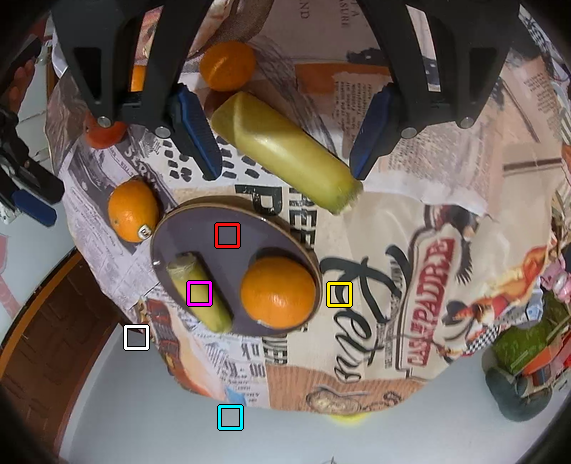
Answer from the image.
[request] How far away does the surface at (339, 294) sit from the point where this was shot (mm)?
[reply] Roughly 227 mm.
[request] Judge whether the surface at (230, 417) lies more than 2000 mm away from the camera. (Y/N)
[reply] N
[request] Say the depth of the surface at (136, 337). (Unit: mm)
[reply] Roughly 1562 mm.
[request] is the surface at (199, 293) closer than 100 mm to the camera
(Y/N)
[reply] N
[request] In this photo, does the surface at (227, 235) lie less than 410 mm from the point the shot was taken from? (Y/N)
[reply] Y
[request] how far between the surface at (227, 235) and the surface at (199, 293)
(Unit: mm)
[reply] Approximately 75 mm.
